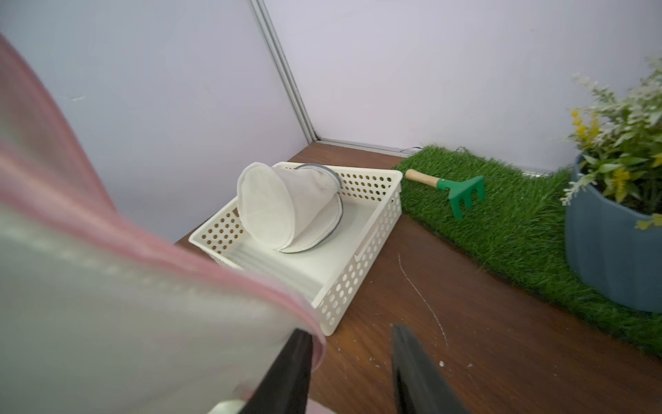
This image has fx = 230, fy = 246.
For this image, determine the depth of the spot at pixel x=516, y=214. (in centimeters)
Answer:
33.4 centimeters
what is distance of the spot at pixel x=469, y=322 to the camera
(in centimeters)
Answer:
27.3 centimeters
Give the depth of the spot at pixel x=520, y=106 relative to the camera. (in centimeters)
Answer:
37.0 centimeters
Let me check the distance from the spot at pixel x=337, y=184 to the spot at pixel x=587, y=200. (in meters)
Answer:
0.347 meters
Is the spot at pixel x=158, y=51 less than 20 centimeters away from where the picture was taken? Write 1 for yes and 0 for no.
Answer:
0
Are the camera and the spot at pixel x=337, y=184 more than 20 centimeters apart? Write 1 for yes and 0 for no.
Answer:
1
